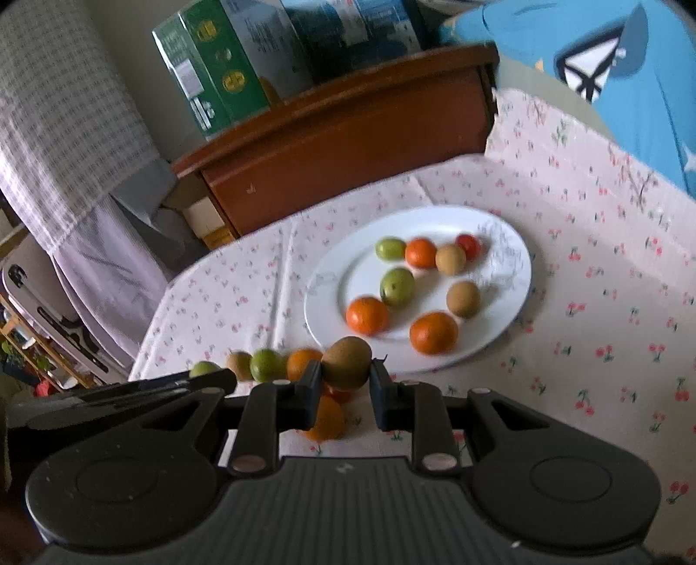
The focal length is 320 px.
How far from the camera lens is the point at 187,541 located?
0.110 feet

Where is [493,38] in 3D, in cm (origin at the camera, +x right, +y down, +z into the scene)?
(19.2, -32.8, 28.8)

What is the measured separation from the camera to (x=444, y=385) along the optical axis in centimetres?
19.9

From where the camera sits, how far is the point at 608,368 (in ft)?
0.501

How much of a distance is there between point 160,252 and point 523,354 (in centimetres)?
65.9

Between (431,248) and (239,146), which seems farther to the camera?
(239,146)

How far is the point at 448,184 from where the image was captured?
0.387m

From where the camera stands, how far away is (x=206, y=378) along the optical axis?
166 mm

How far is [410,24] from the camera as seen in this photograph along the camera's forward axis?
421 millimetres

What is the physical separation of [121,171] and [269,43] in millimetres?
394

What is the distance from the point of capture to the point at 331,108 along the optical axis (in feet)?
1.229

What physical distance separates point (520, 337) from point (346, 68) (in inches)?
23.33

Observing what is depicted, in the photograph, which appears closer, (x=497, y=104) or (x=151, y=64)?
(x=497, y=104)

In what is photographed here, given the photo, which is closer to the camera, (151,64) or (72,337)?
(151,64)

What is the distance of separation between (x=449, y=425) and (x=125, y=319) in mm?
749

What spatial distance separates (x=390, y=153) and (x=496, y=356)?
1.082 feet

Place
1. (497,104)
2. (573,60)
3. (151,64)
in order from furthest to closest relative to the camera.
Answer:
(151,64) > (497,104) > (573,60)

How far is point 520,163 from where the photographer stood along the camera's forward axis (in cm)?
34.3

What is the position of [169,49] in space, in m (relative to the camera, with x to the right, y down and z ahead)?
(-0.237, -0.329, 0.298)

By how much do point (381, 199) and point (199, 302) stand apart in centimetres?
28.4

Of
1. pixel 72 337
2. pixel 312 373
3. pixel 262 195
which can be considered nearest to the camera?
pixel 312 373

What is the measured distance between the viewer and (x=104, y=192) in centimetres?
49.5

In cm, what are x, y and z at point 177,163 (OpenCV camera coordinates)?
(-24.7, -19.0, 40.6)
